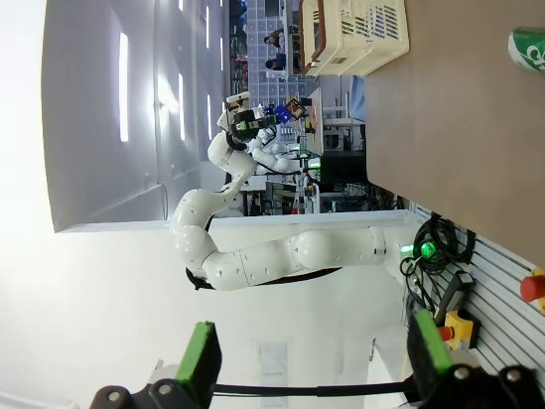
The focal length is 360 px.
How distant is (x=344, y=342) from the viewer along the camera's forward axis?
215.2 centimetres

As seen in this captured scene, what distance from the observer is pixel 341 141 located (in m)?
4.486

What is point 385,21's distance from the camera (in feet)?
2.428

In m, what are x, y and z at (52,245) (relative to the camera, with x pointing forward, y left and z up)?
(1.919, 1.349, -0.245)

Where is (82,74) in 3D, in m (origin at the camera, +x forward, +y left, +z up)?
(2.238, 1.361, 0.935)

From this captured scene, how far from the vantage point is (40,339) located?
2.042 metres

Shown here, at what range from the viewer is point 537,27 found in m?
0.336

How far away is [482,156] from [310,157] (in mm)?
2497

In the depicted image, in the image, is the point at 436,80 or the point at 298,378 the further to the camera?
the point at 298,378

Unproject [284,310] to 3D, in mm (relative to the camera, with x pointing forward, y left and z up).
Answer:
(2074, -69, -625)

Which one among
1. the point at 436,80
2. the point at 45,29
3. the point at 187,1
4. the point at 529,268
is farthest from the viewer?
the point at 187,1

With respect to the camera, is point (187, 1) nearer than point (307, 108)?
No

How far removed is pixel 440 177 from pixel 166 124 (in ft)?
12.381

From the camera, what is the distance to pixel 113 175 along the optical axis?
9.109 feet

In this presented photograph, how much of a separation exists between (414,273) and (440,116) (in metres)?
0.439

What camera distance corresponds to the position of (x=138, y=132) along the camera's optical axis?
3326mm

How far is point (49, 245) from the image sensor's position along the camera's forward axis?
6.292 feet

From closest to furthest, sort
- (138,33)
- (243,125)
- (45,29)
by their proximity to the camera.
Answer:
(243,125)
(45,29)
(138,33)

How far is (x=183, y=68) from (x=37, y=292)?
3.566m

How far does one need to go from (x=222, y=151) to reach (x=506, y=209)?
90.8 centimetres

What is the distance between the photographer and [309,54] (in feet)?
3.358

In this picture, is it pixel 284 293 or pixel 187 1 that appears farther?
pixel 187 1

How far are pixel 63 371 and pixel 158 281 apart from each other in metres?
1.152
